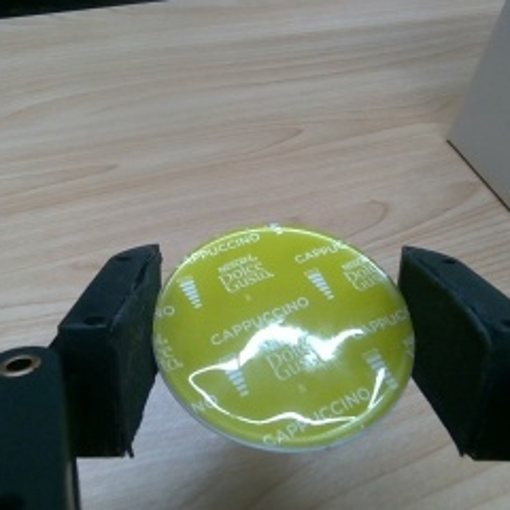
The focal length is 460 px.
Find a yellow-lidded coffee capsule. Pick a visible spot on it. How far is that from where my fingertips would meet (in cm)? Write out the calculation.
Where the fingertips would meet: at (273, 286), depth ≈ 11.4 cm
Yellow-lidded coffee capsule: at (283, 336), depth ≈ 8.7 cm
Forward = object depth − fingertip depth = 8.7 − 11.4 = -2.7 cm
Right of the fingertips ≈ 0.0 cm
Down from the fingertips ≈ 0.8 cm
Distance = √(forward² + right² + down²) = √((-2.7)² + 0.0² + 0.8²) = 2.8 cm
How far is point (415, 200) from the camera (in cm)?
21.5
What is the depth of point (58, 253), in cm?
19.1
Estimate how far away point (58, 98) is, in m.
0.260
